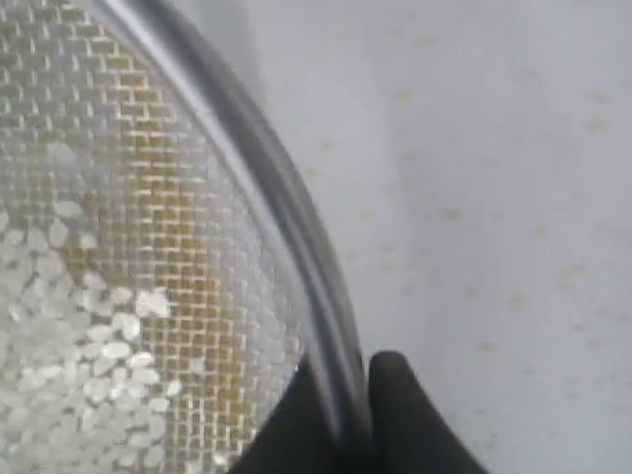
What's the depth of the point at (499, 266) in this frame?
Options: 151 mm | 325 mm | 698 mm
151 mm
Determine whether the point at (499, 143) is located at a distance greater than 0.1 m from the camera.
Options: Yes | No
Yes
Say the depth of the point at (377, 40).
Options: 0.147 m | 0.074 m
0.147 m
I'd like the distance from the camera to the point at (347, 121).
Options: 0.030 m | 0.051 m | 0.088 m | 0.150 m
0.150 m
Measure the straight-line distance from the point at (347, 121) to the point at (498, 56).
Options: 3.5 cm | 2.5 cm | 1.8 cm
3.5 cm
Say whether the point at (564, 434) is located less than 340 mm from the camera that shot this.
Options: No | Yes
Yes
